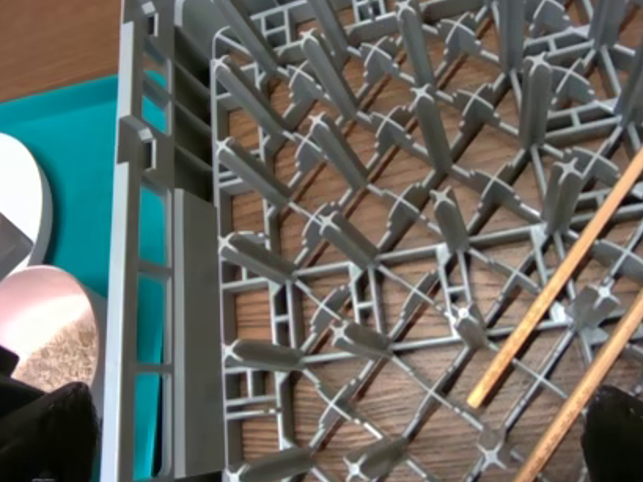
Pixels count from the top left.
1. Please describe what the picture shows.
The picture shows a grey plastic dish rack with upright prongs on a wooden surface, with a pair of thin wooden sticks on its right side and a teal tray holding a pink cup and a white item on the left.
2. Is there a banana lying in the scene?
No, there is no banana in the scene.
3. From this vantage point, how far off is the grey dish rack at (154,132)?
Depth: 30.6 centimetres.
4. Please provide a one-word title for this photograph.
Rack
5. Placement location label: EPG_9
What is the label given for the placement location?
The label given for the placement location is EPG_9.
